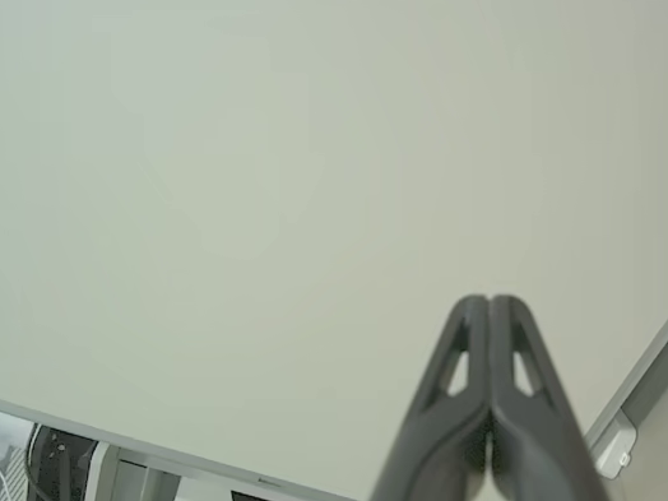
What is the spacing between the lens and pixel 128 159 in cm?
78.4

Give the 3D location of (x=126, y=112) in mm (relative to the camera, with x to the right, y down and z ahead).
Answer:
(-217, -148, 756)

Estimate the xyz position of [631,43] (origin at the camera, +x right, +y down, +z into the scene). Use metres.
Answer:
(0.310, -0.223, 0.620)

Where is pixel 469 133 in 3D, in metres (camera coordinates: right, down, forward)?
(0.150, -0.133, 0.697)

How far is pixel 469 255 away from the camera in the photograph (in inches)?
30.28

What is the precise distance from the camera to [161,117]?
0.75 meters

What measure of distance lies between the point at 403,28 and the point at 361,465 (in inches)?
25.26

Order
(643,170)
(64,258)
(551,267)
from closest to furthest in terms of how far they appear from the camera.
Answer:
(643,170), (551,267), (64,258)

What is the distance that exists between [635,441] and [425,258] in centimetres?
45.3

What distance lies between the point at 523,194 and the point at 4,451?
0.94 meters

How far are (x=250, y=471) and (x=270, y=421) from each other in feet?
0.37

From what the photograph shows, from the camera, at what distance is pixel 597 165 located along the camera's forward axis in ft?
2.25

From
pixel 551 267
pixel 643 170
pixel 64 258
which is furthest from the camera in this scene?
pixel 64 258

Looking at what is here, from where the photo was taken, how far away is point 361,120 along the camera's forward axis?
0.71 m

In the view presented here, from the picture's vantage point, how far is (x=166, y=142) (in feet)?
2.51

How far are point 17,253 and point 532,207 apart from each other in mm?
630

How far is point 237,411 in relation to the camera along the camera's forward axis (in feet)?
3.11

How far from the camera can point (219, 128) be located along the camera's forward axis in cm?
74.7

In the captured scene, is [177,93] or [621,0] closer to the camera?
[621,0]

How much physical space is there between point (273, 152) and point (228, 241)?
0.437 feet

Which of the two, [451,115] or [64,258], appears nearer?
[451,115]

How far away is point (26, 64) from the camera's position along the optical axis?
75.0 cm

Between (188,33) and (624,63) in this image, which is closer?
(624,63)
